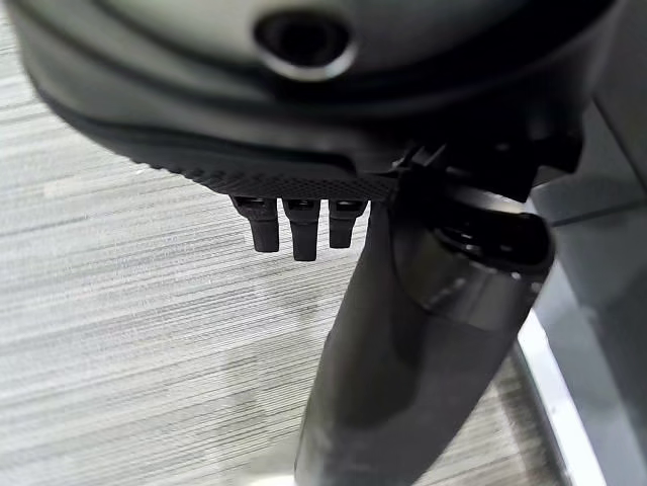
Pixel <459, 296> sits 6.7 cm from the camera.
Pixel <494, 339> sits 7.0 cm from the camera.
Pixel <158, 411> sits 53.7 cm from the camera.
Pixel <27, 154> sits 63.7 cm from the camera.
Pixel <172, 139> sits 6.1 cm from the camera.
